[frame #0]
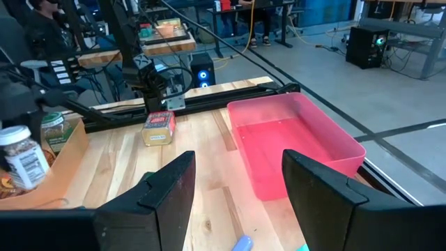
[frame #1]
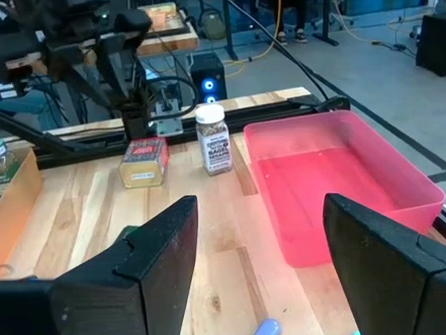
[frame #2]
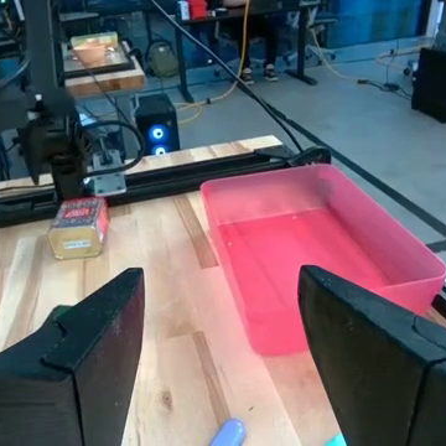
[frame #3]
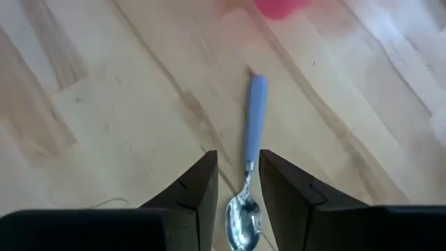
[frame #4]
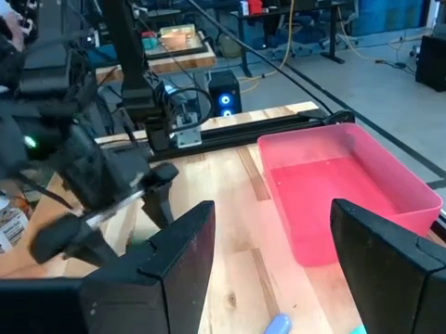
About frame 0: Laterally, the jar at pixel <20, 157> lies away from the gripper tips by 13.2in left.
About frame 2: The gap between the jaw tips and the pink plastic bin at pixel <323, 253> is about 17.4in.
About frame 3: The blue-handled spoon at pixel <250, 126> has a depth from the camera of 9.3in.
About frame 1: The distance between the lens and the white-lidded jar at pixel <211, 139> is 20.5in.
